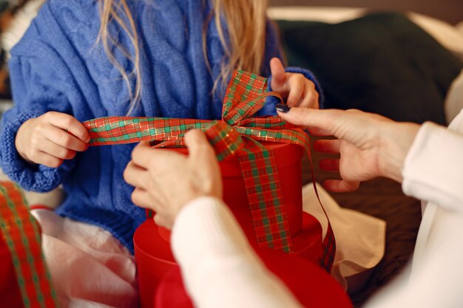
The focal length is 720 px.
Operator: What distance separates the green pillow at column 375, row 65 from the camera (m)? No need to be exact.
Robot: I'd estimate 1.5 m.
